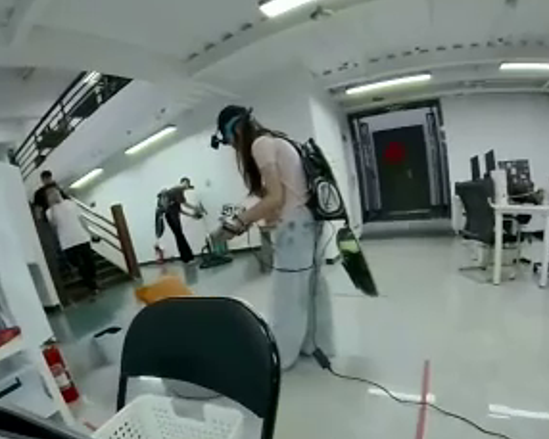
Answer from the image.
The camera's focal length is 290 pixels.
The distance from the camera to the spot at (283,161) is 1.5 metres.
Between the spot at (398,411) and the spot at (327,110), the nearer to the camera turns out to be the spot at (398,411).
Ranking the spot at (467,378) and the spot at (127,278) by depth, the farther comes out as the spot at (127,278).
